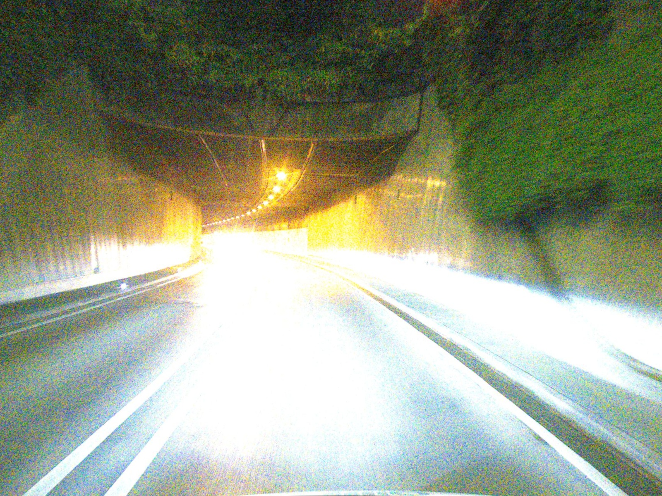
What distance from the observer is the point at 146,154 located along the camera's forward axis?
26280 mm

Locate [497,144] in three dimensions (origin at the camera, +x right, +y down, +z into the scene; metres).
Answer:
(2.57, -1.52, 10.27)

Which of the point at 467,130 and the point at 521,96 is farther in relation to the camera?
the point at 467,130

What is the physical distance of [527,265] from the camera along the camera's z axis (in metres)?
10.0

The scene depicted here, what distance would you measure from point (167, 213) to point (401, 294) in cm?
1621

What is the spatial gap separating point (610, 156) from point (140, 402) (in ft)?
16.7

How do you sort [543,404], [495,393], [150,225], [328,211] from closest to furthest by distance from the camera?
[543,404] < [495,393] < [150,225] < [328,211]

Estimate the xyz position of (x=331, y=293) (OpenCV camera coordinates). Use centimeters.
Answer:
(0, 139, 2157)

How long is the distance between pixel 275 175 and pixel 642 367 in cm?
3021

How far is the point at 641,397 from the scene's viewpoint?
641 centimetres

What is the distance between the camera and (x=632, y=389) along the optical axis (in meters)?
6.65

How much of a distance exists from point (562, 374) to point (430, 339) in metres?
3.79

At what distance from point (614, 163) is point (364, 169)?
25334 mm

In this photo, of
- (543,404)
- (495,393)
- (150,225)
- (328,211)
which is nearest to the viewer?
(543,404)

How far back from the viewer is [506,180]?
952 cm

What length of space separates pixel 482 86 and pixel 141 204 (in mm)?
16647

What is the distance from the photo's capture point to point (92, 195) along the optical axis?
19.0m

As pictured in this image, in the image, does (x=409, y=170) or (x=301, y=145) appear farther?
(x=301, y=145)

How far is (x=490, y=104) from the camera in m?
11.3

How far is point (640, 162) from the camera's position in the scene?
5846 mm

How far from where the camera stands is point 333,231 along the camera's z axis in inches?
1776

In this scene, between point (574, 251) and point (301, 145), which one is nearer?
point (574, 251)

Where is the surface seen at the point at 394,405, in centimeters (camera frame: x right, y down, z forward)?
(61, 146, 646)
